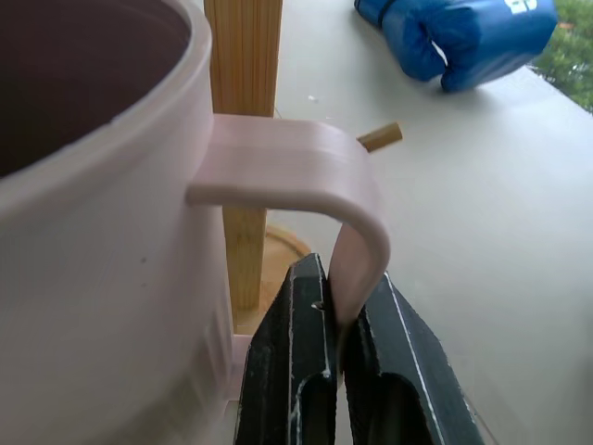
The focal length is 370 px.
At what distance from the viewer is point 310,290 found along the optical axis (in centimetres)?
7.2

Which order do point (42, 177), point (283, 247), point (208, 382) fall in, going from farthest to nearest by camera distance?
point (283, 247)
point (208, 382)
point (42, 177)

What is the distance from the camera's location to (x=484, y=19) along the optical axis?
1.238ft

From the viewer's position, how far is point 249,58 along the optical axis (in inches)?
4.52

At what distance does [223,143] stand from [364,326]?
41 mm

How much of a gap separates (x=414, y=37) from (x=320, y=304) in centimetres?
42.9

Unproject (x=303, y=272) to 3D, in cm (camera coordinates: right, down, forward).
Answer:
(0.3, 1.1, 7.9)

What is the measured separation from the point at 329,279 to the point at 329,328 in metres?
0.02

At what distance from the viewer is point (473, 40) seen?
37.9 centimetres

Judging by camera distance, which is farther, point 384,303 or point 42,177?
point 384,303

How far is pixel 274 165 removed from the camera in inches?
2.38

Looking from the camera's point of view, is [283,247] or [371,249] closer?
[371,249]

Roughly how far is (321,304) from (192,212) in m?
0.03

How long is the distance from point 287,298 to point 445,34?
0.42 meters

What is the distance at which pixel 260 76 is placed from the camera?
11.9 cm

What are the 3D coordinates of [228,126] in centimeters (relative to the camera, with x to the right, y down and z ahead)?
(-1.2, -1.7, 6.7)

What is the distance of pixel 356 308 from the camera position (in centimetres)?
6.6

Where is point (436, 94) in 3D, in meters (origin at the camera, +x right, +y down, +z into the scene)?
(0.167, -0.147, 0.417)

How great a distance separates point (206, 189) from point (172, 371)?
0.04 meters

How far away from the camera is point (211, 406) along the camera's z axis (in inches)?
4.10

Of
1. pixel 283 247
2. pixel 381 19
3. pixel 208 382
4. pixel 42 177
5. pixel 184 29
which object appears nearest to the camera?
pixel 42 177

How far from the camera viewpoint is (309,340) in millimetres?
61
